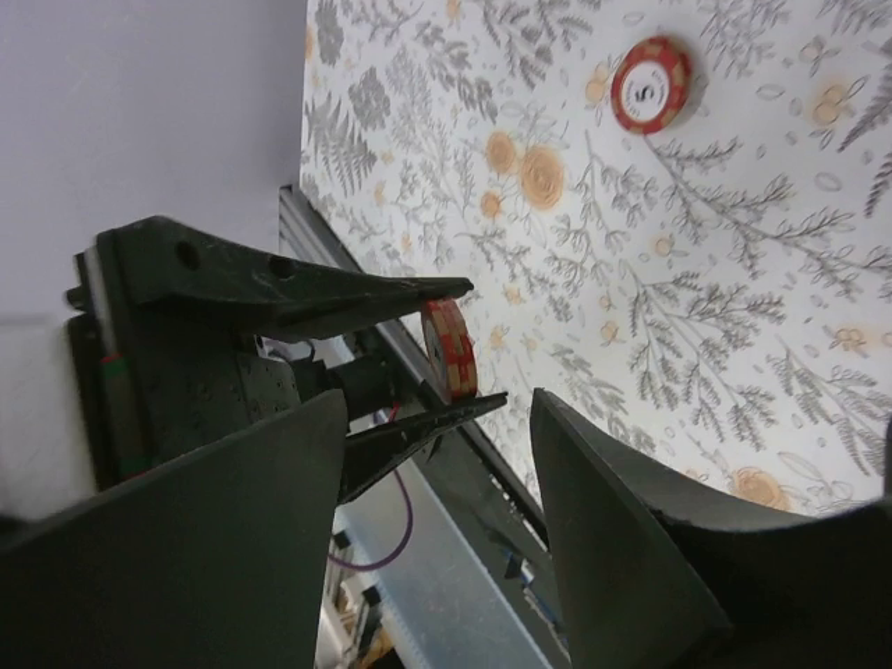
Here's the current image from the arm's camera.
[request] Is the robot's tool lined up with the reddish chip at 651,80, allowing 4 cm of error?
[reply] no
[request] Determine if the end effector, advanced 41 cm along its pointing direction, would still be short of the reddish chip at 651,80.
[reply] no
